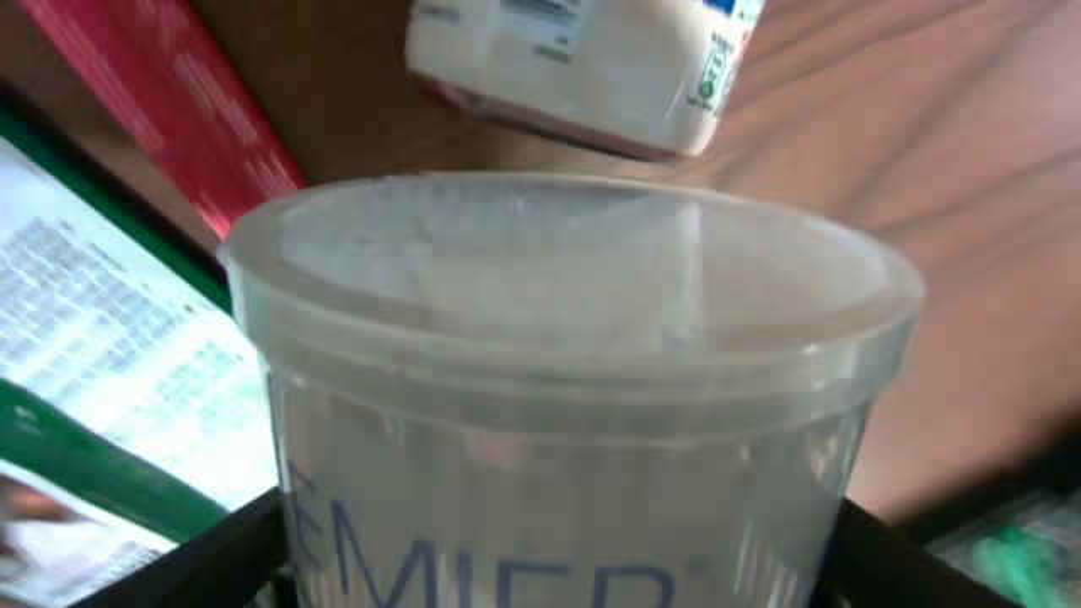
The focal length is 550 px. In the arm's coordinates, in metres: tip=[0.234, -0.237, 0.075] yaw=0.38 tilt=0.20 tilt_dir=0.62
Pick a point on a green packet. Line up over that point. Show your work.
Green packet: at (51, 446)
Going straight down, the gripper lands at: (492, 315)
Gap right in the picture ≈ -0.123 m
Gap up in the picture ≈ -0.027 m
Picture right, in the arm's axes = (cos(yaw), sin(yaw)) = (cos(0.38), sin(0.38)) = (0.929, 0.371)
Picture up, in the arm's axes = (-sin(yaw), cos(yaw)) = (-0.371, 0.929)
Move = gap right × picture right + gap up × picture up = -0.123 × (0.929, 0.371) + (-0.027) × (-0.371, 0.929) = (-0.104, -0.071) m
Goal = tip + move = (0.234, -0.237) + (-0.104, -0.071) = (0.130, -0.308) m
Distance to move = √((-0.104)² + (-0.071)²) = 0.126 m
Lined up to begin with (within 0.02 m)? 0.126 ≥ 0.02, so no
